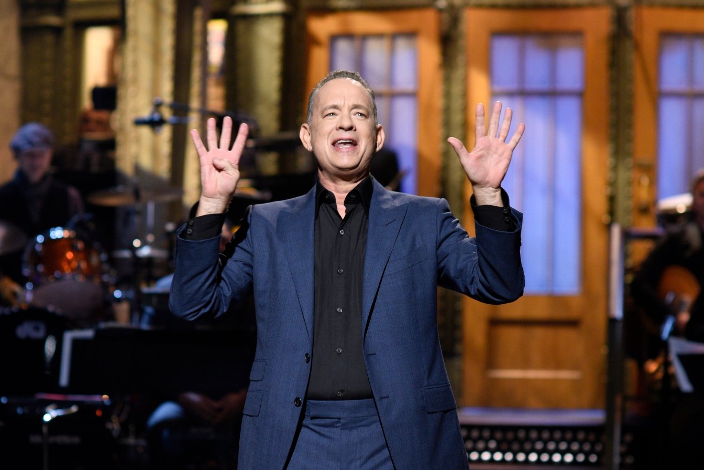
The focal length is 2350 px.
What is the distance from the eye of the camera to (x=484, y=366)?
1644 centimetres

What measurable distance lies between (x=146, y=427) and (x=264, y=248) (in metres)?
5.77

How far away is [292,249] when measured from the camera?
516 centimetres

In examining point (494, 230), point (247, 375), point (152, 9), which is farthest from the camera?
point (152, 9)

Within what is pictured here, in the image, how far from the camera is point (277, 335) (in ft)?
16.6

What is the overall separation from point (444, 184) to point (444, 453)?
11.7 m

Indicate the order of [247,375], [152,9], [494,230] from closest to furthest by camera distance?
1. [494,230]
2. [247,375]
3. [152,9]

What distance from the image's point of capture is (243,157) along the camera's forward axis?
13.7 m

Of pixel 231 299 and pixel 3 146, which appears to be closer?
pixel 231 299

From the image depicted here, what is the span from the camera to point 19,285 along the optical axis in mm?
14254

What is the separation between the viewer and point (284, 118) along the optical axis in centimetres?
1689

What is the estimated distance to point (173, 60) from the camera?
1562cm

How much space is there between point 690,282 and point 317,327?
26.4ft

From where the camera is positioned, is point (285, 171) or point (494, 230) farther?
point (285, 171)

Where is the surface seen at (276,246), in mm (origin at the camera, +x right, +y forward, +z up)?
(-168, 5211, -25)

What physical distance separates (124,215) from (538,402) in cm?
318

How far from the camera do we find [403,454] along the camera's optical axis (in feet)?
16.0

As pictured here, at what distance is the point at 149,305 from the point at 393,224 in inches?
219

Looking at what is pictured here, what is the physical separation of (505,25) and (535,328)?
7.16ft

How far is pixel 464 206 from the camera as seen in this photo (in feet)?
54.8

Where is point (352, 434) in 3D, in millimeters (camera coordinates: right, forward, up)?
(1, 4931, -418)

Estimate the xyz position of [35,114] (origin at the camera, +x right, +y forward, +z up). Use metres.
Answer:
(-2.34, 17.40, 0.89)

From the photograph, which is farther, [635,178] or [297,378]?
[635,178]
